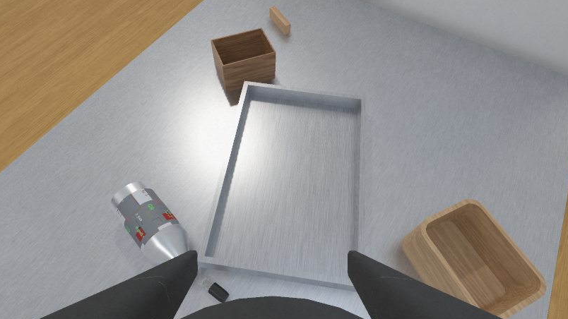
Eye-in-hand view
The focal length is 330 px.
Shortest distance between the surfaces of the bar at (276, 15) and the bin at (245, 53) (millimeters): 77
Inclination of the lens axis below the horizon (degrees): 59
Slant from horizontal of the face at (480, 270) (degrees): 0
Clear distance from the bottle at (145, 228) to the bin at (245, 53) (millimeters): 233
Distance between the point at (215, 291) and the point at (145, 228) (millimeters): 123
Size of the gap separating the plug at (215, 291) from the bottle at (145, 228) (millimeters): 16
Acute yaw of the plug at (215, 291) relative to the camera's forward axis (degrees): 60
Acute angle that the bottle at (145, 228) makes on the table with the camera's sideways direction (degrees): 47
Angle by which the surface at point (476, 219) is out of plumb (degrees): 0
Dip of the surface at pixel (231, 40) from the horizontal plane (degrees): 90
